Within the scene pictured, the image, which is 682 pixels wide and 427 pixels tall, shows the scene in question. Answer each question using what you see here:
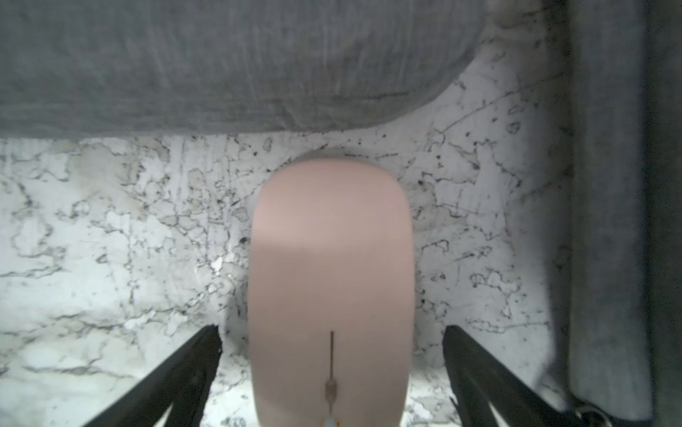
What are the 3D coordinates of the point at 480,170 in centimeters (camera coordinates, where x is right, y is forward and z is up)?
(5.8, 9.6, 1.5)

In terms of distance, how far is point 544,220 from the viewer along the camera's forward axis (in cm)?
9.9

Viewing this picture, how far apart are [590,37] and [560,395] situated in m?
0.134

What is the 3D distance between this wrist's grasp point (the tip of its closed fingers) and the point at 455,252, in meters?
0.061

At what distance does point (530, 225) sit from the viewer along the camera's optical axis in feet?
0.325

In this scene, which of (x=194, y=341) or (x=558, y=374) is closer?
(x=194, y=341)

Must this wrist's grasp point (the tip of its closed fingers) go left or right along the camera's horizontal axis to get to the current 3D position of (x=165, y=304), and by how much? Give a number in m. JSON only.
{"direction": "left", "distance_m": 0.072}

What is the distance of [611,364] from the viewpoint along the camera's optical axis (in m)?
0.086

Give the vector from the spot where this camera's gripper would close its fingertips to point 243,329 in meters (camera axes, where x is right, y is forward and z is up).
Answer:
(-0.040, 0.007, 0.004)

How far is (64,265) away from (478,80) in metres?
0.180

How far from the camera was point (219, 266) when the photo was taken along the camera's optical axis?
9.9cm

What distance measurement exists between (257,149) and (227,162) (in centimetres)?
1.3

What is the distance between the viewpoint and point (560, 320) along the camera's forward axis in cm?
10.4

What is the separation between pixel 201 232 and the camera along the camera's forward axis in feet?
0.318

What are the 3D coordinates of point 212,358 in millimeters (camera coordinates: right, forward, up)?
(-47, 91, -52)

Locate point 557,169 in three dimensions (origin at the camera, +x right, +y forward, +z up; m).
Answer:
(0.090, 0.097, 0.016)

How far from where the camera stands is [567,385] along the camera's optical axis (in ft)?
0.353

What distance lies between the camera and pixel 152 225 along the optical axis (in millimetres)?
96

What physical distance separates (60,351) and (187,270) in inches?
2.58

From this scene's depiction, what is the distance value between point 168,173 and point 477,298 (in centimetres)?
13.6

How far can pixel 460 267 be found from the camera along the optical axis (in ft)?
0.330

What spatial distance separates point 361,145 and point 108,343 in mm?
132

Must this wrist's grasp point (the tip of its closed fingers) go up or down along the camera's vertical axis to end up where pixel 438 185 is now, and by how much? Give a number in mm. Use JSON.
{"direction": "up", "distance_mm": 60}
